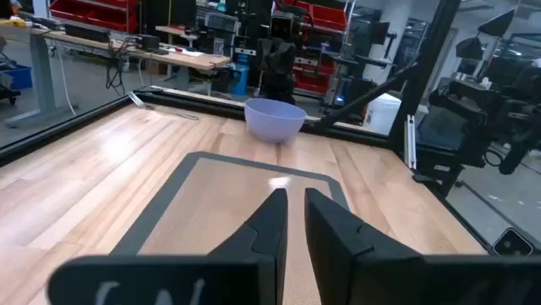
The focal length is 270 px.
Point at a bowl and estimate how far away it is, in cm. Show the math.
Position in the image: (275, 118)
Edge pixels: (245, 114), (300, 128)
Span in pixels = √((300 - 245)² + (128 - 114)²) = 57 px
True span ≈ 13.2 cm
Distance from the camera = focal length × true span / span in pixels = 270 × 13.2 / 57 = 62.5 cm
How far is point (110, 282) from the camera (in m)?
0.034
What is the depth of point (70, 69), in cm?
357.1
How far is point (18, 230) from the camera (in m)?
0.289
